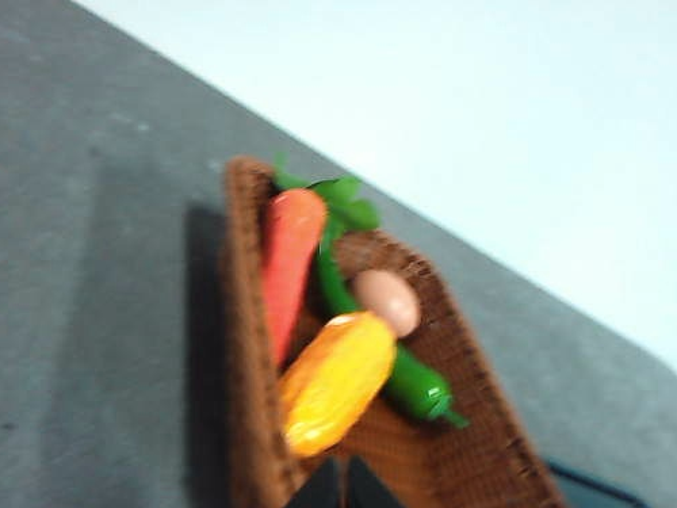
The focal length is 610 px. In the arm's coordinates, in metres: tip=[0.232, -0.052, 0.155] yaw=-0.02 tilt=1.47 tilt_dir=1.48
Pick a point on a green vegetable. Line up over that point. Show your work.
Green vegetable: pixel (415, 388)
Where the gripper would land: below the image
Gap right in the image ≈ 0.107 m
Gap up in the image ≈ 0.226 m
Image right, in the arm's axes = (cos(yaw), sin(yaw)) = (cos(-0.02), sin(-0.02)) = (1.000, -0.020)
Image up, in the arm's axes = (-sin(yaw), cos(yaw)) = (0.020, 1.000)
Move = gap right * image right + gap up * image up = 0.107 * (1.000, -0.020) + 0.226 * (0.020, 1.000) = (0.112, 0.224) m
Target = tip + move = (0.232, -0.052) + (0.112, 0.224) = (0.344, 0.172) m
Distance to move = sqrt(0.112^2 + 0.224^2) = 0.250 m
Lined up to begin with (within 0.02 m)? 0.250 >= 0.02, so no
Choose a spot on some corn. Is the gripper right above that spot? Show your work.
Corn: pixel (336, 385)
Where the gripper would land: below the image
Gap right in the image ≈ 0.041 m
Gap up in the image ≈ 0.153 m
Image right, in the arm's axes = (cos(yaw), sin(yaw)) = (cos(-0.02), sin(-0.02)) = (1.000, -0.020)
Image up, in the arm's axes = (-sin(yaw), cos(yaw)) = (0.020, 1.000)
Move = gap right * image right + gap up * image up = 0.041 * (1.000, -0.020) + 0.153 * (0.020, 1.000) = (0.044, 0.152) m
Target = tip + move = (0.232, -0.052) + (0.044, 0.152) = (0.276, 0.100) m
Distance to move = sqrt(0.044^2 + 0.152^2) = 0.158 m
Lined up (within 0.02 m)? 0.158 >= 0.02, so no
